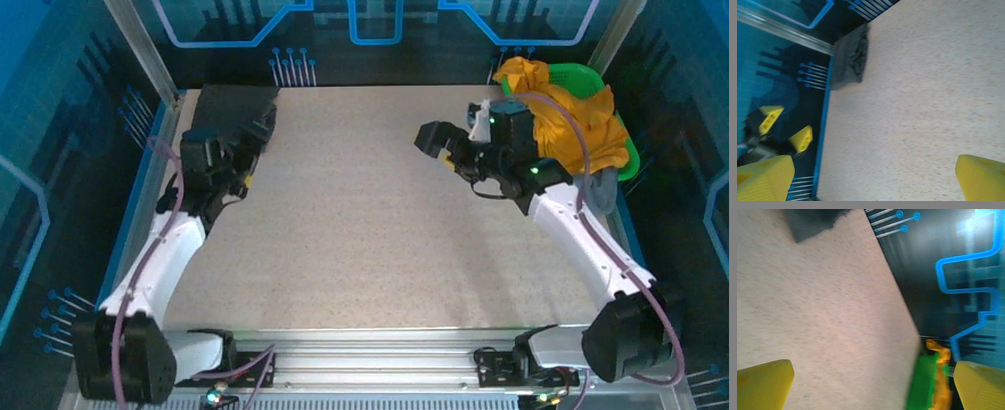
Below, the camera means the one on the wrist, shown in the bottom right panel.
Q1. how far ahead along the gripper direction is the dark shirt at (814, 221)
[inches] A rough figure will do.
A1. 8 inches

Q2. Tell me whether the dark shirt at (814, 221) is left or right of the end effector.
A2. Left

